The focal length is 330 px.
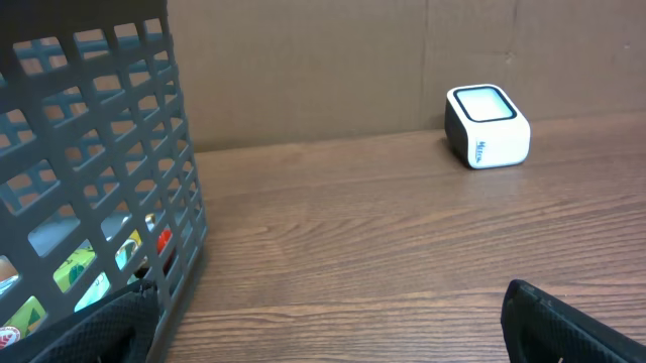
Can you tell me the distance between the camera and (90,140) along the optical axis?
0.333 meters

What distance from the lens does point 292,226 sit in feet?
1.327

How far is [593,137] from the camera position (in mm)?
526

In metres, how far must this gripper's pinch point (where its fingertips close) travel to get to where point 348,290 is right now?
0.226

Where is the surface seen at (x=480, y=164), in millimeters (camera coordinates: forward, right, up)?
(472, 226, 26)

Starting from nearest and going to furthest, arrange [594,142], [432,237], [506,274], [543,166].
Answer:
[506,274] < [432,237] < [543,166] < [594,142]

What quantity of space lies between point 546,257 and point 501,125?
0.207 metres

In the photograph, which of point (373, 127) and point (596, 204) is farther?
point (373, 127)

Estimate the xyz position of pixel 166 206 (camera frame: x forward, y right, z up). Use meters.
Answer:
(0.252, -0.122, -0.018)

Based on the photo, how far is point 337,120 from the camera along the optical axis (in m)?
0.621

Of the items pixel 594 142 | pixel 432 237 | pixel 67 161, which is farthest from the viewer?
pixel 594 142

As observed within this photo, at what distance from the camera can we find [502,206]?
15.62 inches

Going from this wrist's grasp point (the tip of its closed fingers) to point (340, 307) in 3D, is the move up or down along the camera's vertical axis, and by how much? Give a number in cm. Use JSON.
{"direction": "down", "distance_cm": 7.8}

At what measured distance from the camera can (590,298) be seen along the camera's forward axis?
0.904 ft

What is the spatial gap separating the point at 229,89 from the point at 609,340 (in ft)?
2.010

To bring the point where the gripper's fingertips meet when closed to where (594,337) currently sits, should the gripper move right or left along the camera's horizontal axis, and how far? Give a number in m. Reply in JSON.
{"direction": "right", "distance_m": 0.053}

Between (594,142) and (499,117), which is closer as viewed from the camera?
(499,117)

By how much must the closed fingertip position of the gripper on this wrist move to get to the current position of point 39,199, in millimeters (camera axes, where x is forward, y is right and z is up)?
(43, -120, 27)

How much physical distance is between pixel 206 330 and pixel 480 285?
25.0 cm

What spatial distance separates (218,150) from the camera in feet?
2.164

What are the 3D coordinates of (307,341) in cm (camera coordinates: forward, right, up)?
(26.8, -1.4, -13.1)

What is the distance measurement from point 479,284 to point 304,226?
0.201m

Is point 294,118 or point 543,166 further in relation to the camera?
point 294,118

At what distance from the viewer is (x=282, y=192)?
0.476m

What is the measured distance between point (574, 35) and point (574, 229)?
0.385 m

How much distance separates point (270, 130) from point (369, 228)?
331 millimetres

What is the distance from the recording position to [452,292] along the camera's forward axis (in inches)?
11.64
